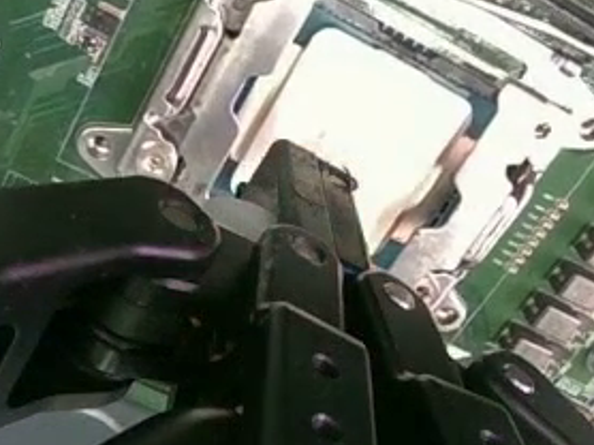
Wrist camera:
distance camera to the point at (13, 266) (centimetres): 8.5
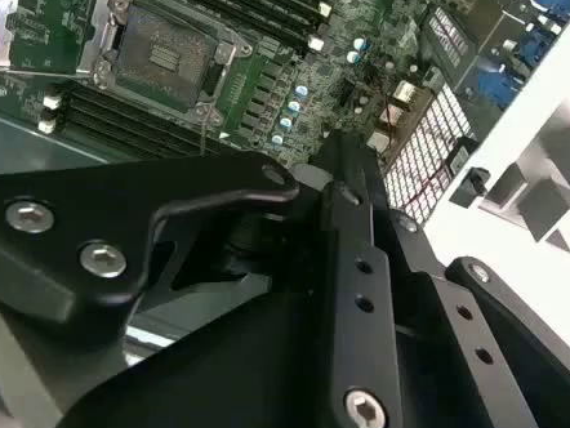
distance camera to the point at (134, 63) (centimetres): 34.4
